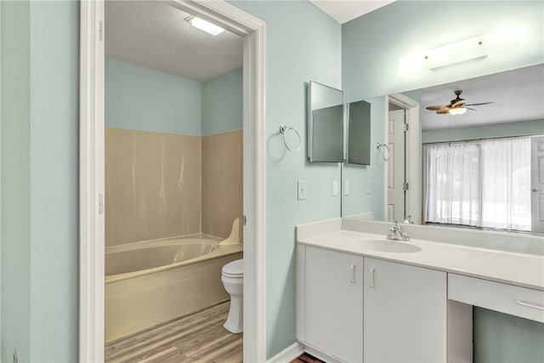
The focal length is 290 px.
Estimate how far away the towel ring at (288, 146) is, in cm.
193.8
